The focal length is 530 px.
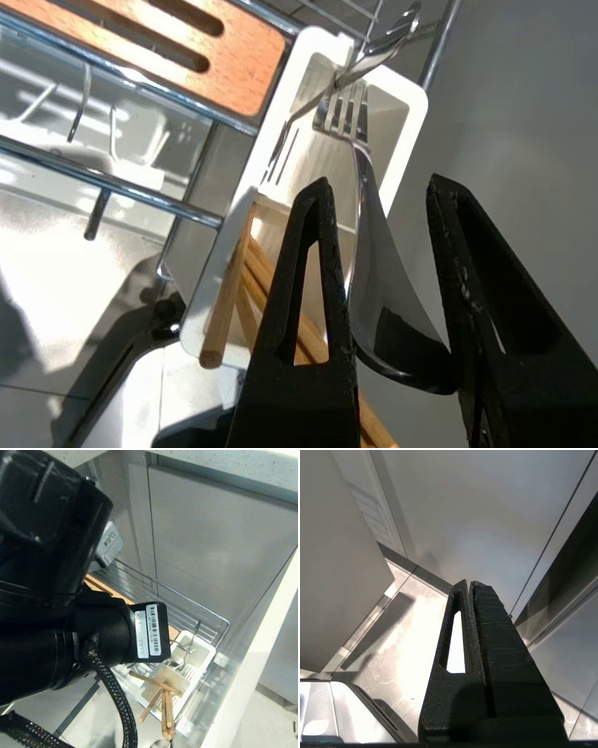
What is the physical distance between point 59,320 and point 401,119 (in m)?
0.66

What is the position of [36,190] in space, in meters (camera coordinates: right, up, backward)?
(-0.273, 0.035, -0.576)

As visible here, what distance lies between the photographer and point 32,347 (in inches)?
29.97

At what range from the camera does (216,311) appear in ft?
0.77

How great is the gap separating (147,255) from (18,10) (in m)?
0.61

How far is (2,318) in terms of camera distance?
2.447 ft

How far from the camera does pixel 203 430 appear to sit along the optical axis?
60.2 centimetres

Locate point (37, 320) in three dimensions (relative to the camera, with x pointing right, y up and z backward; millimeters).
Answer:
(-359, -133, -759)

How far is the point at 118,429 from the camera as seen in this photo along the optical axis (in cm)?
57.2

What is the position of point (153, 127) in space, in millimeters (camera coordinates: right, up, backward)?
(-156, 104, -584)

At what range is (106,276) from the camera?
30.59 inches

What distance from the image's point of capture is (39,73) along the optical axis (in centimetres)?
54.8

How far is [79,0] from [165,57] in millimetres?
38

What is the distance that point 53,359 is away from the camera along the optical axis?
0.77 metres

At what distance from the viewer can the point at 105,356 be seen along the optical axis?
2.599 feet

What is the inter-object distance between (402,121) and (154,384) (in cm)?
43.8
